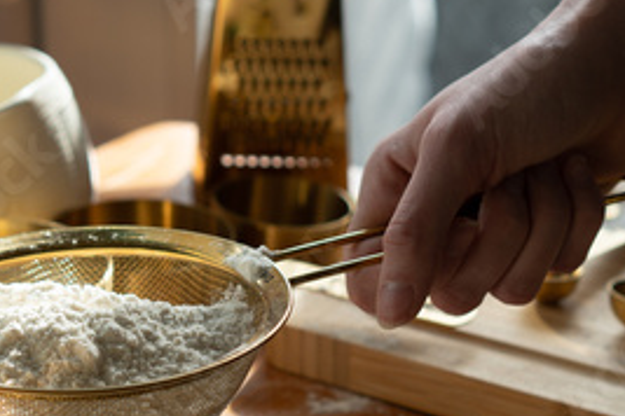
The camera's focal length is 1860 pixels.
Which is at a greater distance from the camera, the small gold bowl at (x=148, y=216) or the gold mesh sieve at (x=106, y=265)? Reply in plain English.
The small gold bowl is the farther one.
